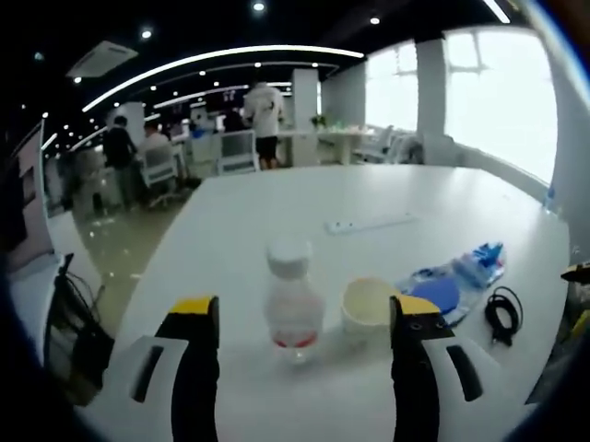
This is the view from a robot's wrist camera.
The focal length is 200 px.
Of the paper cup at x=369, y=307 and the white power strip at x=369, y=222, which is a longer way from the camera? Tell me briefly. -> The white power strip is farther.
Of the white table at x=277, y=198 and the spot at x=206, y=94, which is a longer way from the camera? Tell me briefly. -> The spot at x=206, y=94 is farther.
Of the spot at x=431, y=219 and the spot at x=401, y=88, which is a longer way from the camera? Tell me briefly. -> The spot at x=401, y=88 is farther.
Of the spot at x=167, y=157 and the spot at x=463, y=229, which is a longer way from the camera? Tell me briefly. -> The spot at x=167, y=157 is farther.
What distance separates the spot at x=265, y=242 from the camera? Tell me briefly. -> About 0.430 meters from the camera.
